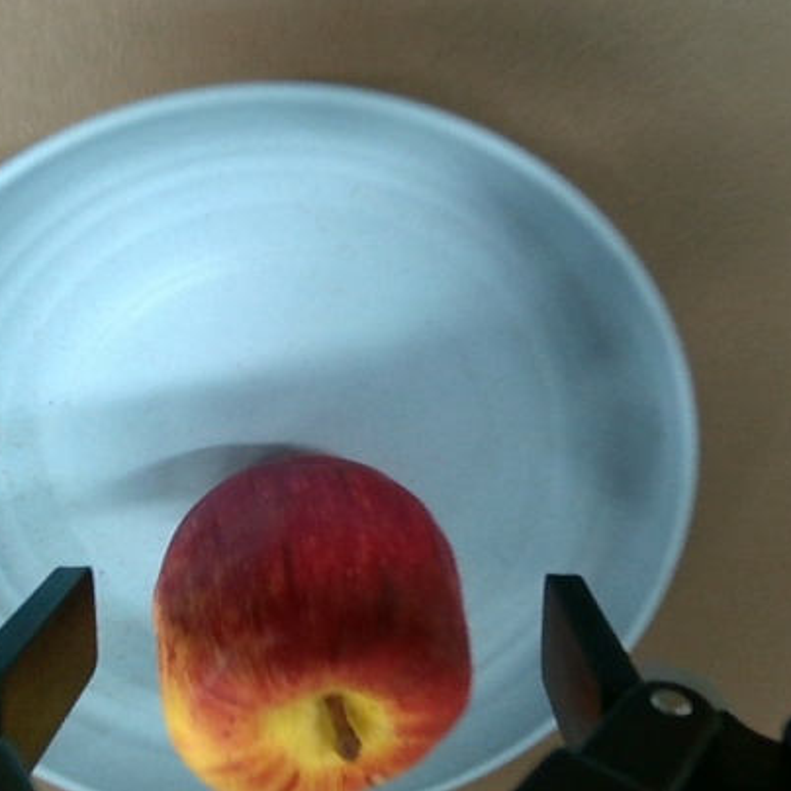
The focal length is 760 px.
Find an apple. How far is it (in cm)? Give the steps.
Location: (312, 621)
Opposite edges: (159, 642), (463, 608)
Span in the image = sqrt((463 - 159)**2 + (642 - 608)**2) = 306 px
True span ~ 6.3 cm
Depth = focal length * true span / span in the image = 760 * 6.3 / 306 = 15.6 cm
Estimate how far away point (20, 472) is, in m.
0.191
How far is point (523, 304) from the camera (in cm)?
18.6
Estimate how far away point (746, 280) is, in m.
0.199
